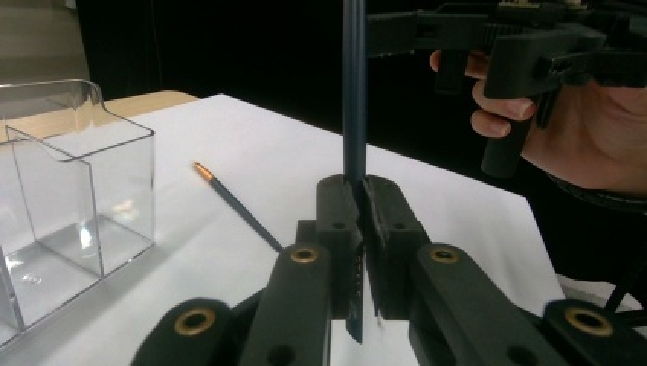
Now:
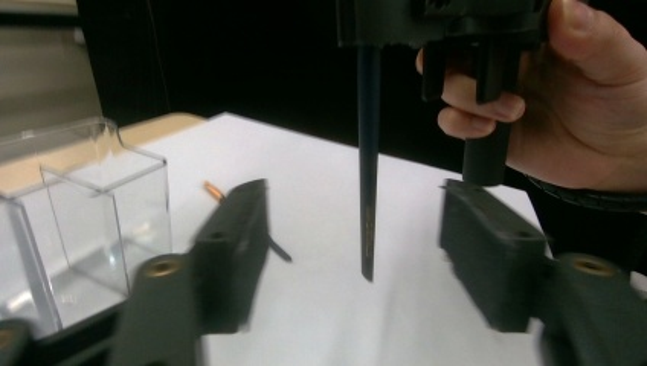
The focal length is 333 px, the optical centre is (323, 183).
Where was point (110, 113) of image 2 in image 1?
[98, 82]
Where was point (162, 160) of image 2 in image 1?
[149, 130]
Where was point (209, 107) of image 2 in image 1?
[205, 88]
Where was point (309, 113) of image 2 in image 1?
[306, 101]
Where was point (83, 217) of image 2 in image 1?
[53, 186]
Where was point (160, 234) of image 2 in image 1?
[143, 213]
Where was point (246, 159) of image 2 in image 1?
[240, 141]
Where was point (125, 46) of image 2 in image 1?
[120, 16]
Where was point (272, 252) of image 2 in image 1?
[262, 240]
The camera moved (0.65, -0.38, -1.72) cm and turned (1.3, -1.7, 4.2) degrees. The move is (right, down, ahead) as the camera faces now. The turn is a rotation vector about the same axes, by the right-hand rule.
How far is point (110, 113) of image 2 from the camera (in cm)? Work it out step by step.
Match in image 1: (98, 82)
Lens distortion: small
With the camera's turn undone = (98, 82) rotated by (-1.3, 1.7, -4.2) degrees = (107, 108)
Disparity in y = 108 - 113 = -5 px, too small to triangulate
Depth ≈ 114.7 cm
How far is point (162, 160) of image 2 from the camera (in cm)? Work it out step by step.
Match in image 1: (149, 130)
Lens distortion: small
With the camera's turn undone = (149, 130) rotated by (-1.3, 1.7, -4.2) degrees = (159, 151)
Disparity in y = 151 - 160 = -9 px, too small to triangulate
Depth ≈ 21.6 cm
